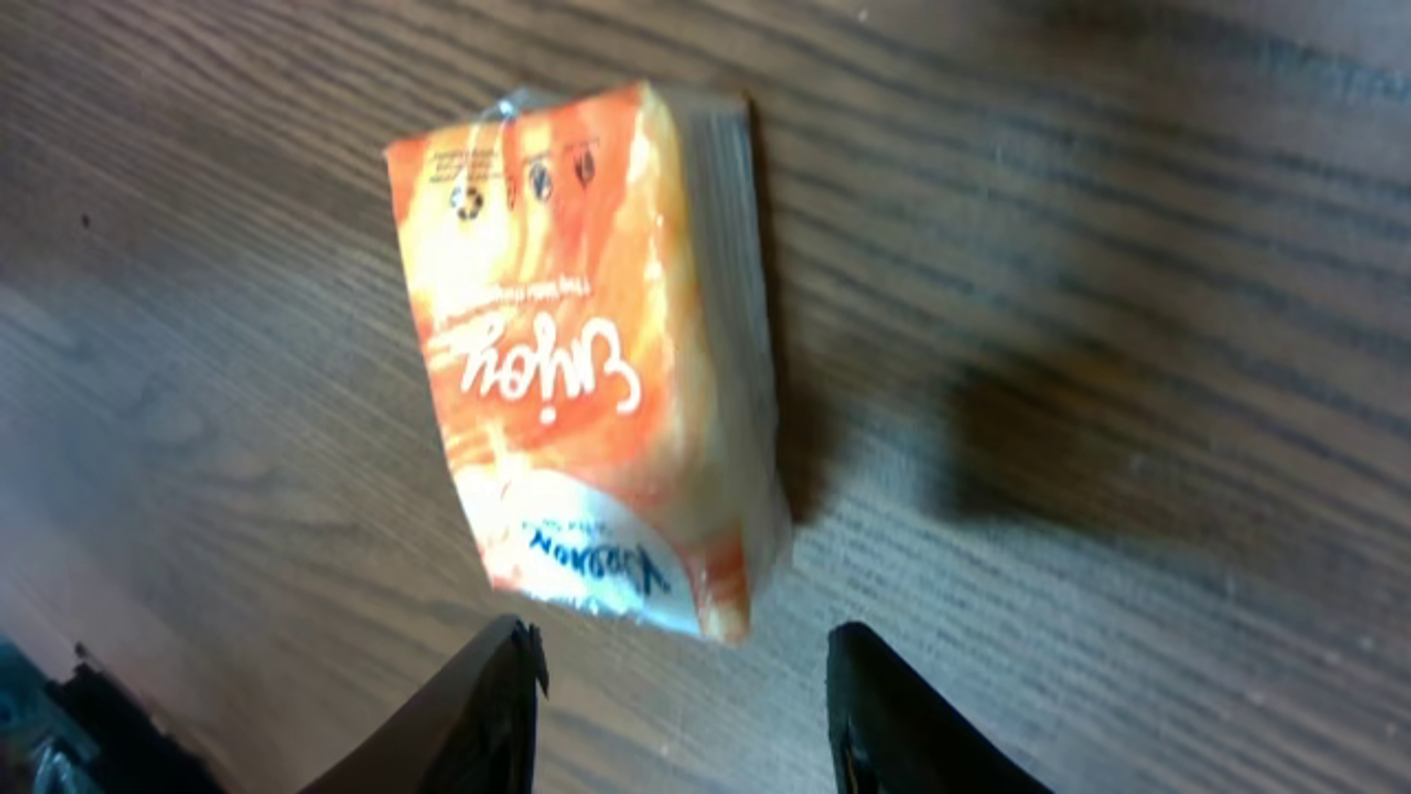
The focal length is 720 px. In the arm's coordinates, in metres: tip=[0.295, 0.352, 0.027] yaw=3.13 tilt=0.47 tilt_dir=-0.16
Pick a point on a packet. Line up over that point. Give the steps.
Packet: pixel (576, 210)
Spot straight below the gripper: (714, 634)
Gap right in the image ≈ -0.019 m
Gap up in the image ≈ 0.057 m
Image right, in the arm's axes = (cos(yaw), sin(yaw)) = (cos(3.13), sin(3.13)) = (-1.000, 0.012)
Image up, in the arm's axes = (-sin(yaw), cos(yaw)) = (-0.012, -1.000)
Move = gap right × image right + gap up × image up = -0.019 × (-1.000, 0.012) + 0.057 × (-0.012, -1.000) = (0.018, -0.057) m
New position = tip + move = (0.295, 0.352) + (0.018, -0.057) = (0.313, 0.295) m
Distance to move = √(0.018² + (-0.057)²) = 0.060 m
Lined up before moving (within 0.02 m)? 0.060 ≥ 0.02, so no
